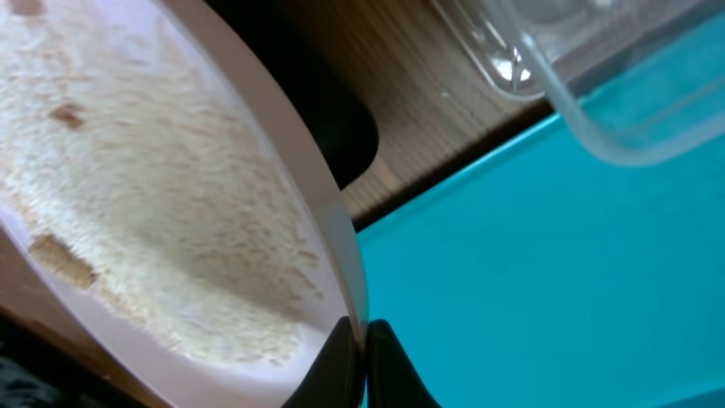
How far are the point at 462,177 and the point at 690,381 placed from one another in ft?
0.88

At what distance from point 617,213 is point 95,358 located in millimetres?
451

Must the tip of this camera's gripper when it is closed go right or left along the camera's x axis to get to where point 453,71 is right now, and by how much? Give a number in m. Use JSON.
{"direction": "right", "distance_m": 0.049}

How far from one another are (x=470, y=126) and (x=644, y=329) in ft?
0.69

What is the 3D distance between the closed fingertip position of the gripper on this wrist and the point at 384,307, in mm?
192

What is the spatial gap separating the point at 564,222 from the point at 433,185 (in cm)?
8.8

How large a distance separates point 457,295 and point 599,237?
102 millimetres

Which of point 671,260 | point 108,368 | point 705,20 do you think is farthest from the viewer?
point 108,368

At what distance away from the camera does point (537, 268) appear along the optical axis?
0.25m

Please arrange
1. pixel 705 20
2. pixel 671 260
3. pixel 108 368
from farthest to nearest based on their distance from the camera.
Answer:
pixel 108 368
pixel 671 260
pixel 705 20

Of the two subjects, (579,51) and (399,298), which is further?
(399,298)

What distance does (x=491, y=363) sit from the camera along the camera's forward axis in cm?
30.2

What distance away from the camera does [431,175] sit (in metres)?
0.23

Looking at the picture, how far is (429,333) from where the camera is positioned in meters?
0.29

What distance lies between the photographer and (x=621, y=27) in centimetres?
17.3

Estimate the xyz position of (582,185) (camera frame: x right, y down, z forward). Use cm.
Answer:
(13.2, -1.2, 22.1)

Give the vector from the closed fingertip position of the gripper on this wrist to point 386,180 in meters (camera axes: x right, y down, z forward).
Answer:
(0.015, -0.049, 0.137)

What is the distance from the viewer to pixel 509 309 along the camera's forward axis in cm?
27.3

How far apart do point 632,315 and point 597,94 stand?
17.5cm

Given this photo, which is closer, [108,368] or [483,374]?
[483,374]

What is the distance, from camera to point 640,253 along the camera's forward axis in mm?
241

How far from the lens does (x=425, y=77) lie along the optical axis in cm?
20.0

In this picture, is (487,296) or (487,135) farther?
(487,296)

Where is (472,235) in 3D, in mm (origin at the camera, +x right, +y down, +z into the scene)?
(72, 20, 244)

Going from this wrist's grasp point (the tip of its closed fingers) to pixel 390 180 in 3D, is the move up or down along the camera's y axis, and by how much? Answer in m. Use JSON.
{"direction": "up", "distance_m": 0.049}

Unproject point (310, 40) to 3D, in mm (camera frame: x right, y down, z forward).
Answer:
(-28, -88, 195)

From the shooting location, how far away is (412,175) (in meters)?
0.23
